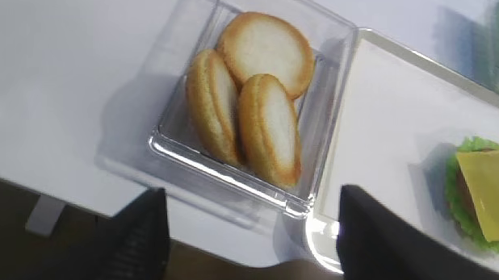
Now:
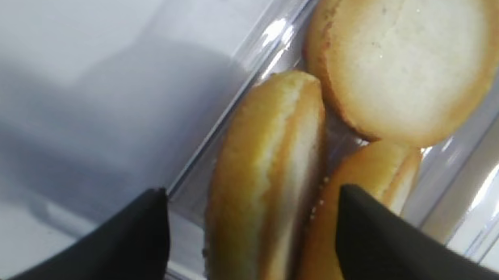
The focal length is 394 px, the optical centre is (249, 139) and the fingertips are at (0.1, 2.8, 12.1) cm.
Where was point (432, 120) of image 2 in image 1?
[290, 83]
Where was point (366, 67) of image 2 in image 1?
[247, 63]
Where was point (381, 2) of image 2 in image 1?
[243, 37]
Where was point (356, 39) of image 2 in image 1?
[237, 52]
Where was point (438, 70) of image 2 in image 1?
[283, 62]
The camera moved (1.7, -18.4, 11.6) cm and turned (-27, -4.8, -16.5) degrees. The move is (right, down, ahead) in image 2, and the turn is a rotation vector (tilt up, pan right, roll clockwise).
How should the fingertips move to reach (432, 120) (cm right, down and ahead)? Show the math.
In image 1: (290, 83)
Lens distortion: small
With the camera's turn undone = (290, 83) rotated by (27, 4.8, 16.5) degrees = (384, -113)
Disparity in y = -113 - 120 = -233 px
Pixels from centre = -113 - 139 = -252 px
Depth = (focal length * move down - pixels from centre * move ahead) / disparity = (394 * (-18.4) - (-252) * 11.6) / (-233) = (-7249.6 - (-2923.2)) / (-233) = -4326.4 / (-233) = 18.6 cm
Right of the camera = (x - centre x) * depth / focal length = (432 - 249) * 18.6 / 394 = 8.6 cm
Down from the camera = (y - centre y) * depth / focal length = (120 - 139) * 18.6 / 394 = -0.9 cm
Offset = (right, down, depth) - fingertips = (8.6, -0.9, 18.6) - (0.1, 2.8, 12.1) = (8.5, -3.7, 6.5) cm
Would the fingertips close on that exact spot? no
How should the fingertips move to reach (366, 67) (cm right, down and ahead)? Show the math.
In image 1: (247, 63)
Lens distortion: small
With the camera's turn undone = (247, 63) rotated by (27, 4.8, 16.5) degrees = (342, -157)
Disparity in y = -157 - 67 = -224 px
Pixels from centre = -157 - 139 = -296 px
Depth = (focal length * move down - pixels from centre * move ahead) / disparity = (394 * (-18.4) - (-296) * 11.6) / (-224) = (-7249.6 - (-3433.6)) / (-224) = -3816 / (-224) = 17.0 cm
Right of the camera = (x - centre x) * depth / focal length = (366 - 249) * 17.0 / 394 = 5.0 cm
Down from the camera = (y - centre y) * depth / focal length = (67 - 139) * 17.0 / 394 = -3.1 cm
Offset = (right, down, depth) - fingertips = (5.0, -3.1, 17.0) - (0.1, 2.8, 12.1) = (4.9, -5.9, 4.9) cm
Would the fingertips close on that exact spot? no
